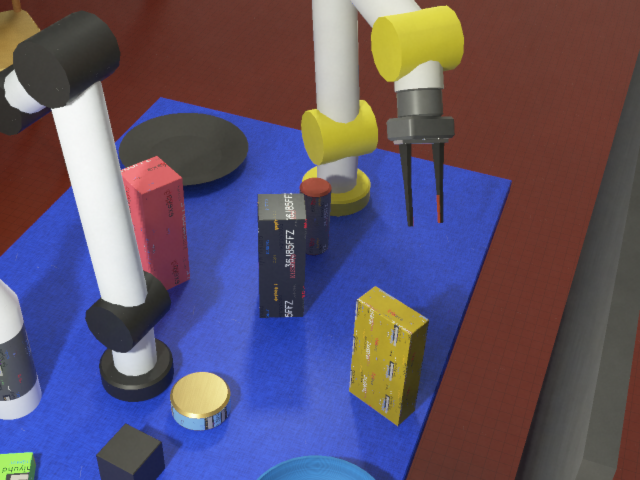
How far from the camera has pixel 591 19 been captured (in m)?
4.433

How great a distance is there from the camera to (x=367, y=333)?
1.229 m

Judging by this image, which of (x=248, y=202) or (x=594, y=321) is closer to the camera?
(x=594, y=321)

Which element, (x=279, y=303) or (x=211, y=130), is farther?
(x=211, y=130)

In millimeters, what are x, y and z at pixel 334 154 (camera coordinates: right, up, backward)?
(25, 148, -1567)

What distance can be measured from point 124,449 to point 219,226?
0.542 metres

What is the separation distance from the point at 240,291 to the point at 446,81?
264.2cm

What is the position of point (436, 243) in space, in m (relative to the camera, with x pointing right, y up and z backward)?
(0.207, -0.006, -1.599)

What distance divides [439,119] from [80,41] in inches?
22.65

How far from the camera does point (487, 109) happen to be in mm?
3754

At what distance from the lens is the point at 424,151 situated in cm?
350.0

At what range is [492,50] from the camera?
4.152 metres

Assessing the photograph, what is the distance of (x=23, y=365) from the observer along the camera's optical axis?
1.227 metres

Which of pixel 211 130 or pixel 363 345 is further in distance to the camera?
pixel 211 130

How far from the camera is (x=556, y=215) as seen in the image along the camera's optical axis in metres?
3.219

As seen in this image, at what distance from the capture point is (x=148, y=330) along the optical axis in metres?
1.244

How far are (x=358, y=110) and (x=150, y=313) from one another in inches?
21.81
